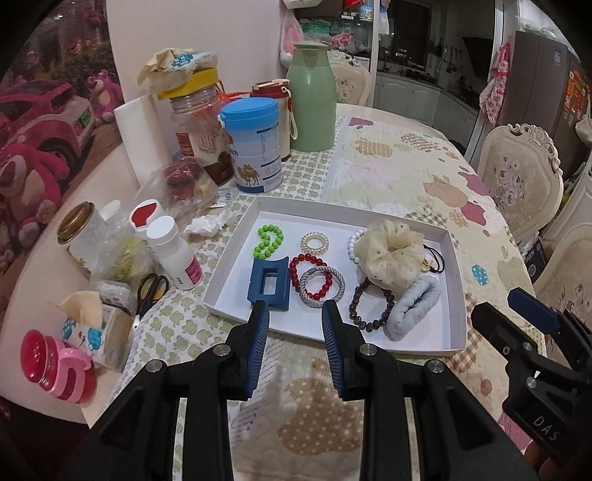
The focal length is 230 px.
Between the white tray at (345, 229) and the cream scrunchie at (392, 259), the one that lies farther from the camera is the white tray.
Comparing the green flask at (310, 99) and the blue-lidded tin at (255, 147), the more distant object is the green flask.
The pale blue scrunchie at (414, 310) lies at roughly 22.9 centimeters from the camera.
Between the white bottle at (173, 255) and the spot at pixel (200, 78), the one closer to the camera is the white bottle at (173, 255).
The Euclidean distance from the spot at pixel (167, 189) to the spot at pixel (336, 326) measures 39.1 centimeters.
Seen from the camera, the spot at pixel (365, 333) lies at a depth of 25.8 centimeters.
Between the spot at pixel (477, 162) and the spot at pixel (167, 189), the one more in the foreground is the spot at pixel (167, 189).
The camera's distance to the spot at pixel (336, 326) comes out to 9.8 centimeters.
